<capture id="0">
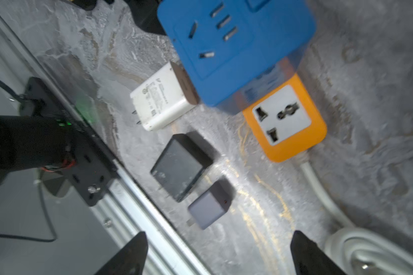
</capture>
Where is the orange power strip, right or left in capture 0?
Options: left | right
right
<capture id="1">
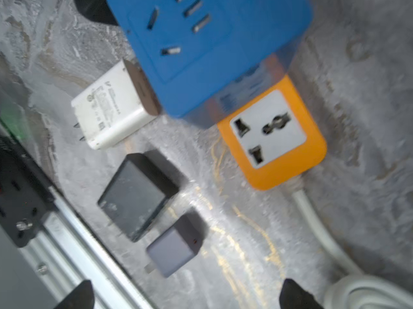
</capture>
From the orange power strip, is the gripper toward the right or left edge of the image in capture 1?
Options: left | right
left
